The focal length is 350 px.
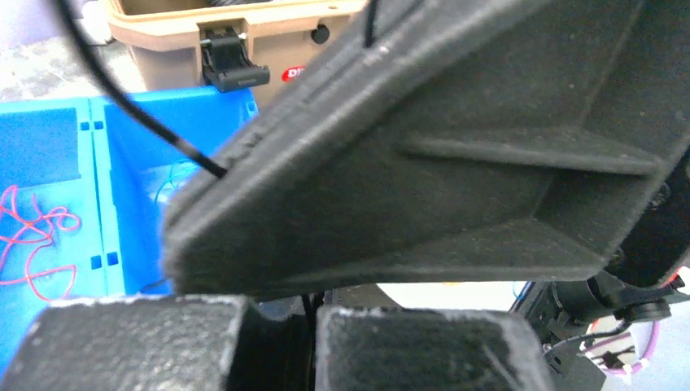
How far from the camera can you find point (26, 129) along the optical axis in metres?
0.324

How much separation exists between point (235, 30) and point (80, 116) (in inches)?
6.60

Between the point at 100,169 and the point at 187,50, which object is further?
the point at 187,50

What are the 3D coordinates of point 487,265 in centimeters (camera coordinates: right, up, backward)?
(2.7, -1.3, -6.5)

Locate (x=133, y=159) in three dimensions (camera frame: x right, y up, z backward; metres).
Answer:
(-0.239, 0.044, -0.394)

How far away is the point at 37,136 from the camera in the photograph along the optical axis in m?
0.333

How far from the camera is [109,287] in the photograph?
0.830ft

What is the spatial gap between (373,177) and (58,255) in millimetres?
426

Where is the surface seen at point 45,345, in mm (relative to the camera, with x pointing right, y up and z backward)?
(-27, -13, -31)

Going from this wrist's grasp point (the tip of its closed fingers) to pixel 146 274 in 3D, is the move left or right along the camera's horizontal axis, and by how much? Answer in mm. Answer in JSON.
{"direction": "left", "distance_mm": 184}

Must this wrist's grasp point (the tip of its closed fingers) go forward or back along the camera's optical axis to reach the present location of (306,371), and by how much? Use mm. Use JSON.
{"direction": "back", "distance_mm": 87}

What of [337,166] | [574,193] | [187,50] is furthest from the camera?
[187,50]

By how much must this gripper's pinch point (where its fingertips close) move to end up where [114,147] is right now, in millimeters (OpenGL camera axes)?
(-216, 66, -187)

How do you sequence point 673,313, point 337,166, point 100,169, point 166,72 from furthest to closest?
point 673,313, point 166,72, point 100,169, point 337,166

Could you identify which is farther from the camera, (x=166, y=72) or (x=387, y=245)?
(x=166, y=72)

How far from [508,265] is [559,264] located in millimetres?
12

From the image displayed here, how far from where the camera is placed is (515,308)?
1.495ft

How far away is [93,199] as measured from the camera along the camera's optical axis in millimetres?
283

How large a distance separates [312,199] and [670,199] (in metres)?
0.069

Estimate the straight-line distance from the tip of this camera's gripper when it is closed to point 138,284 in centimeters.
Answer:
23.3

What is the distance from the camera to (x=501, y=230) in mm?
74

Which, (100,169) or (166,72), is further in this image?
(166,72)

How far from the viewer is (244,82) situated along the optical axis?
0.343 meters

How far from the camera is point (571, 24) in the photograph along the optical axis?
0.054 meters

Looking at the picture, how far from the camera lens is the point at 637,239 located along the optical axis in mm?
72

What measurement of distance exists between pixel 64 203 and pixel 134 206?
92 mm
